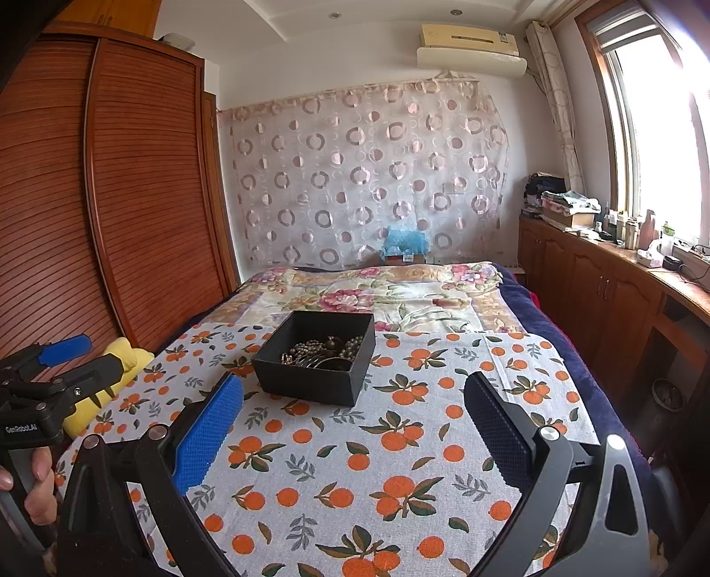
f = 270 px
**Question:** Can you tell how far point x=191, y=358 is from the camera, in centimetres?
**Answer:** I'd estimate 41.4 cm.

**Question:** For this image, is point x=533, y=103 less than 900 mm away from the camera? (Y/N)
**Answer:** N.

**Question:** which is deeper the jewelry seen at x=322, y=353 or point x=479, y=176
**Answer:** The more distant is point x=479, y=176.

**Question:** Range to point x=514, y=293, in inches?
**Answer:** Close to 44.4 in.

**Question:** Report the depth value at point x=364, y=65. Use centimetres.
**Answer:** It's about 158.6 cm away.

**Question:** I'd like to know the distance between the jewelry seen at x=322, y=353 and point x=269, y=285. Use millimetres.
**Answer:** Looks like 1141 mm.

